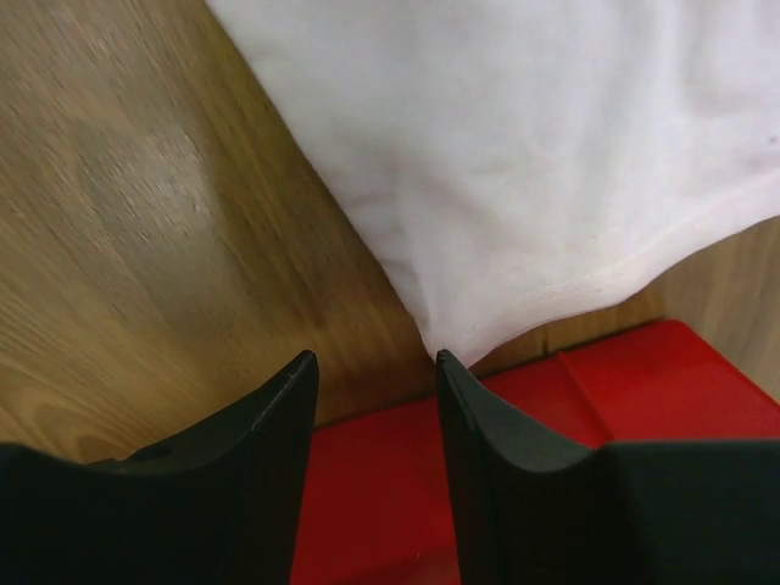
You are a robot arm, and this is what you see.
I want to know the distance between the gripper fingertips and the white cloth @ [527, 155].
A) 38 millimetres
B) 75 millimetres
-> B)
